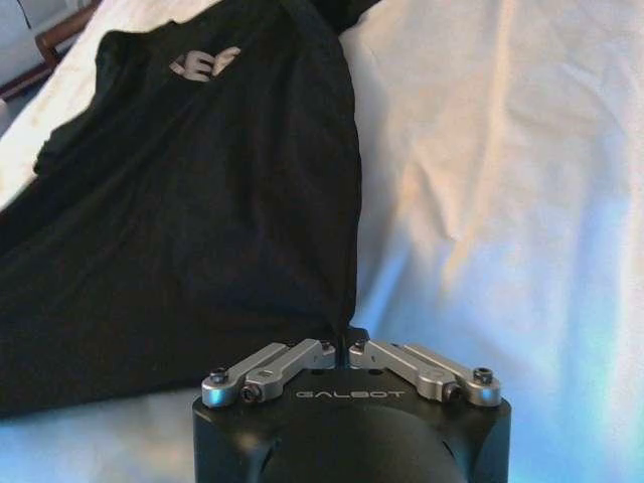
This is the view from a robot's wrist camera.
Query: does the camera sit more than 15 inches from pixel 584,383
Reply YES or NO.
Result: NO
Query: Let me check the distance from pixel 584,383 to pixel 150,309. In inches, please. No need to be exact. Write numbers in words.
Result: Eleven inches
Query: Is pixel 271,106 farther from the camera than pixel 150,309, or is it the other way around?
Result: Pixel 271,106
